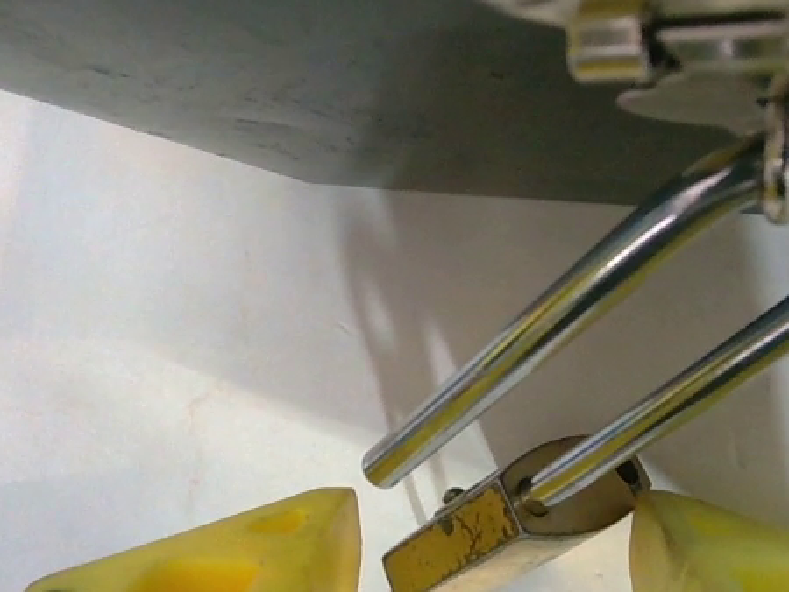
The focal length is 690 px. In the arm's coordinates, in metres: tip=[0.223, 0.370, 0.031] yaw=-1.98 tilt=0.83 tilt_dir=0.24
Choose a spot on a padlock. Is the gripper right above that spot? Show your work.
Padlock: pixel (484, 536)
Spot straight below the gripper: (497, 519)
Offset right in the picture ≈ 0.005 m
Offset up in the picture ≈ 0.000 m
Picture right, in the arm's axes = (cos(yaw), sin(yaw)) = (cos(-1.98), sin(-1.98)) = (-0.398, -0.917)
Picture up, in the arm's axes = (-sin(yaw), cos(yaw)) = (0.917, -0.398)
Move = offset right × picture right + offset up × picture up = 0.005 × (-0.398, -0.917) + 0.000 × (0.917, -0.398) = (-0.002, -0.005) m
New position = tip + move = (0.223, 0.370) + (-0.002, -0.005) = (0.221, 0.365) m
Length of the move = √((-0.002)² + (-0.005)²) = 0.005 m
Lined up (within 0.02 m)? 0.005 < 0.02, so yes
